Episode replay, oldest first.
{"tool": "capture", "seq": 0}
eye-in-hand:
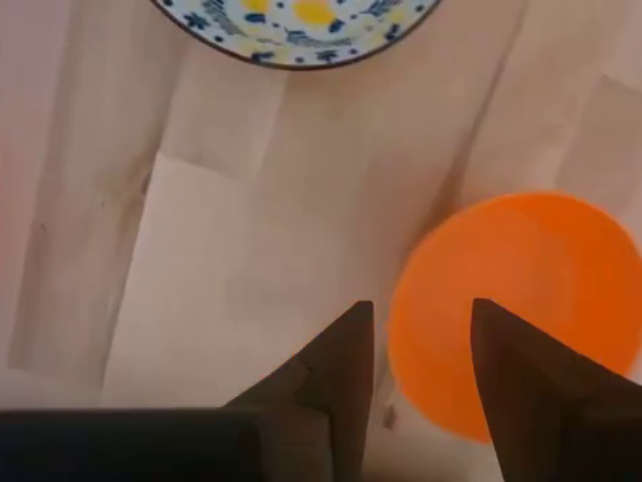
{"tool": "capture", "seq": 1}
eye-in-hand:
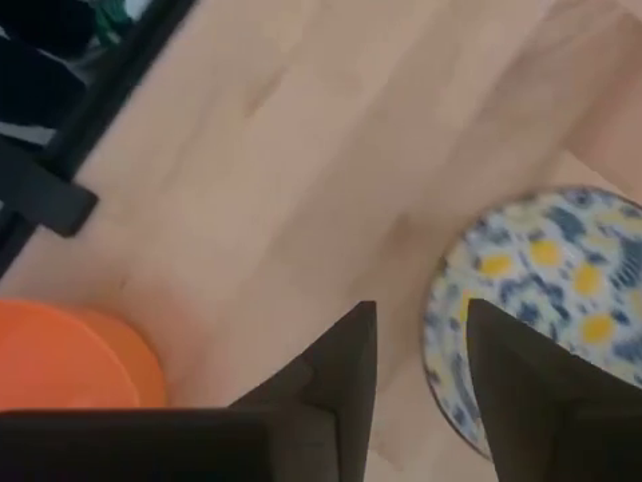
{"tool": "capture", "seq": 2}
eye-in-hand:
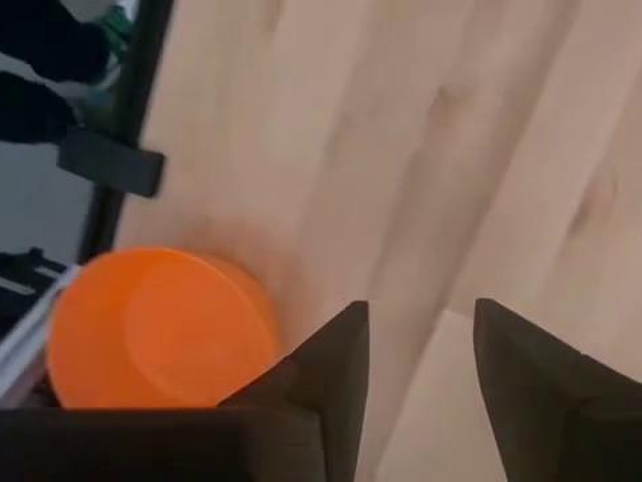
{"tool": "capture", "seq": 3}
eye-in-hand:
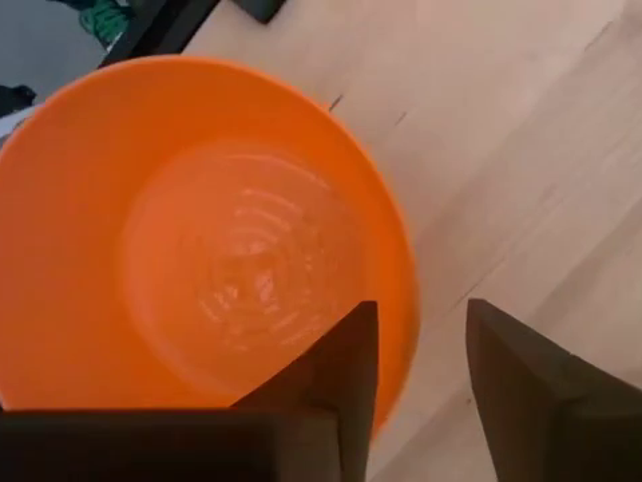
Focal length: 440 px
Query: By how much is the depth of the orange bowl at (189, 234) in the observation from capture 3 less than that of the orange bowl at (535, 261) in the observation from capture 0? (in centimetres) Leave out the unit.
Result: 7.9
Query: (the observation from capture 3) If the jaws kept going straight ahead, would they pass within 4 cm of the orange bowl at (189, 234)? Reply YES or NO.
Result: NO
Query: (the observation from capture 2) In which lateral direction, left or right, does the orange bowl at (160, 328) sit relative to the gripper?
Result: left
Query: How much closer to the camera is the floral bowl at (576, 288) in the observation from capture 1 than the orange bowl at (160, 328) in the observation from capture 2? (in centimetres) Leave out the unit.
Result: 4.0
